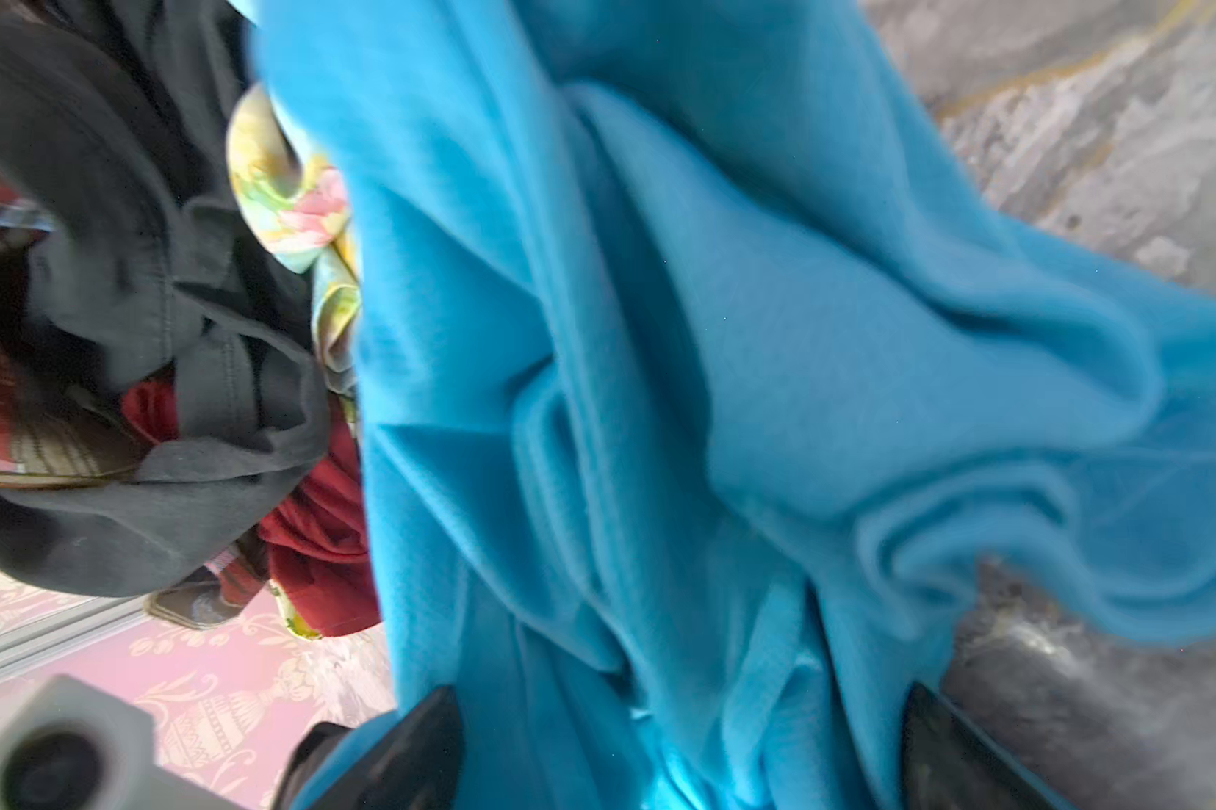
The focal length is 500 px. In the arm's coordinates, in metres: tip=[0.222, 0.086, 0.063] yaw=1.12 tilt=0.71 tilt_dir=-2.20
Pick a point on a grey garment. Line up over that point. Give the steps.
Grey garment: at (98, 102)
Spot straight below the gripper: (790, 578)
Error right in the image ≈ -0.252 m
Error up in the image ≈ 0.125 m
Image right, in the arm's axes = (cos(yaw), sin(yaw)) = (cos(1.12), sin(1.12)) = (0.436, 0.900)
Image up, in the arm's axes = (-sin(yaw), cos(yaw)) = (-0.900, 0.436)
Move = error right × image right + error up × image up = -0.252 × (0.436, 0.900) + 0.125 × (-0.900, 0.436) = (-0.222, -0.172) m
Goal = tip + move = (0.222, 0.086) + (-0.222, -0.172) = (0.000, -0.086) m
Length of the move = √((-0.222)² + (-0.172)²) = 0.281 m
Already lined up (within 0.02 m)? 0.281 ≥ 0.02, so no
